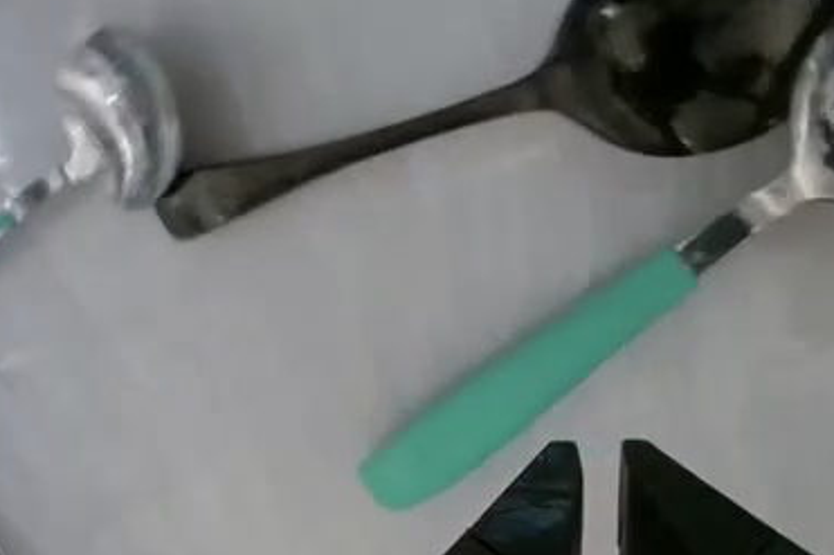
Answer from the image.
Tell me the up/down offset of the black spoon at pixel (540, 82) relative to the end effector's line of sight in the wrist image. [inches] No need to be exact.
2 in up

